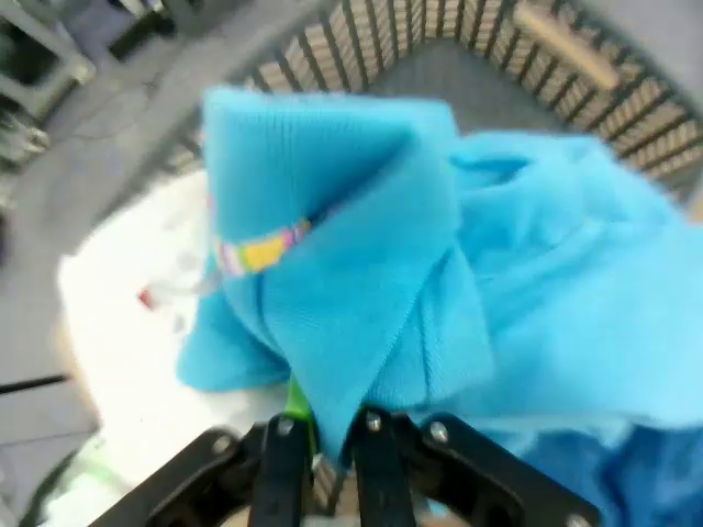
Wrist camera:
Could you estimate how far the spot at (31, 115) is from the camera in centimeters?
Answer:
127.2 centimeters.
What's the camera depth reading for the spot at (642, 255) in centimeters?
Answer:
11.5 centimeters.
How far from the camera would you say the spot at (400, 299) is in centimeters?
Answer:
10.6 centimeters.
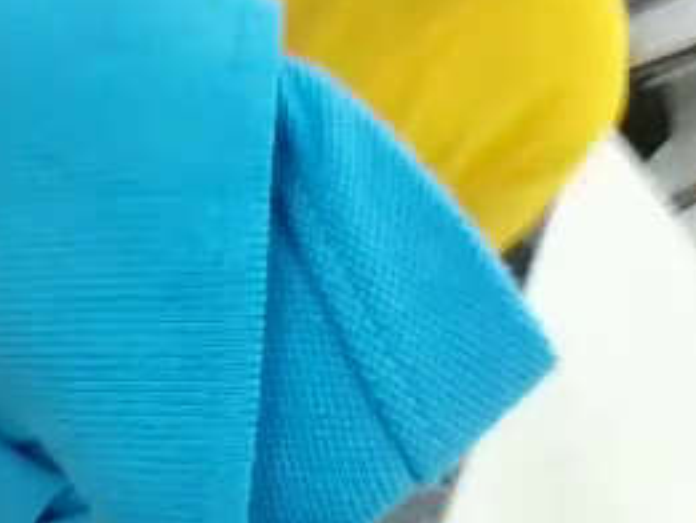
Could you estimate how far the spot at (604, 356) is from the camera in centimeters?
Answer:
147.5 centimeters.
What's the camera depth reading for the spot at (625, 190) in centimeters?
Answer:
174.8 centimeters.
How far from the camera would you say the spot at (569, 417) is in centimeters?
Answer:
135.0 centimeters.
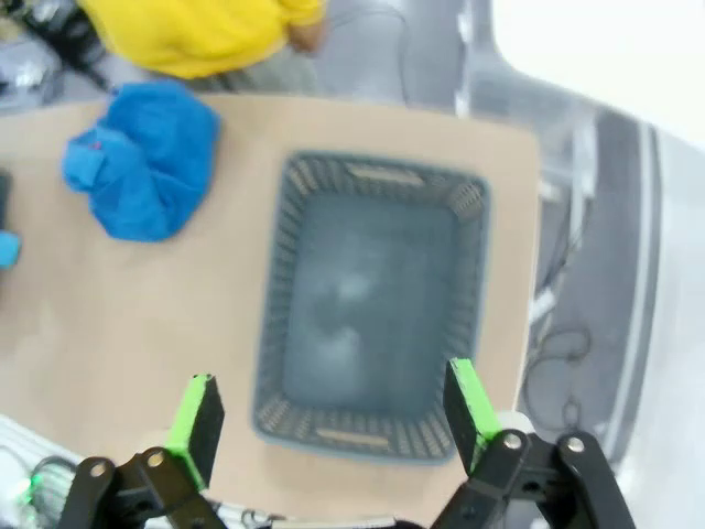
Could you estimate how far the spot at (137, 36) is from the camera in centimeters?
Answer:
53.0 centimeters.
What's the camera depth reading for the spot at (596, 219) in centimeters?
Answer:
138.8 centimeters.
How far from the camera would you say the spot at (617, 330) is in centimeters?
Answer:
137.1 centimeters.
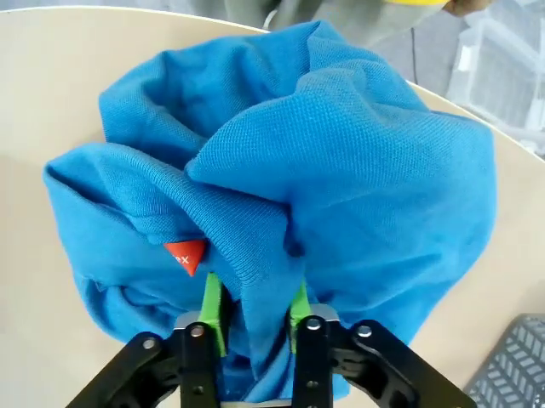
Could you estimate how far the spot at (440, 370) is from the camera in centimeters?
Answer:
22.9 centimeters.
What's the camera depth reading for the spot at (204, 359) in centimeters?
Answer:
8.8 centimeters.
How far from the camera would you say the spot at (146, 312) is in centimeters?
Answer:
14.4 centimeters.
